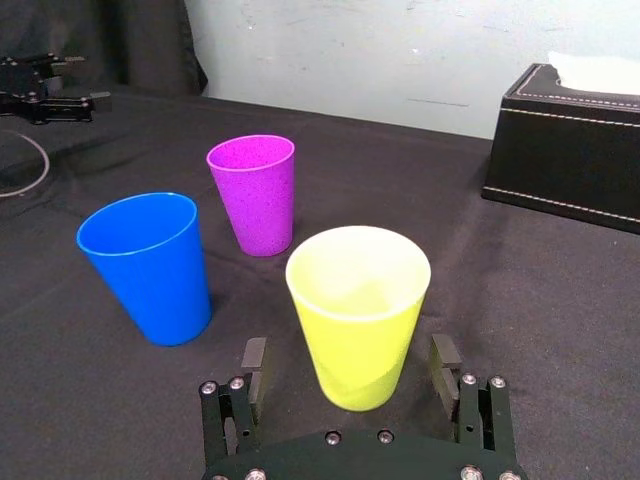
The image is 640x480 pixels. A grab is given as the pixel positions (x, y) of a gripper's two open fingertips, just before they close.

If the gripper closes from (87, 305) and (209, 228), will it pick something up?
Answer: Yes

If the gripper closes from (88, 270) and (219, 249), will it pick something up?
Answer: Yes

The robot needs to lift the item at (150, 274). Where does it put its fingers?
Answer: [[77, 289], [223, 238]]

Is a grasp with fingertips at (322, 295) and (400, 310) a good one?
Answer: No

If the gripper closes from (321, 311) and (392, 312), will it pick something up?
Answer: No

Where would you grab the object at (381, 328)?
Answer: [[269, 311], [446, 313]]

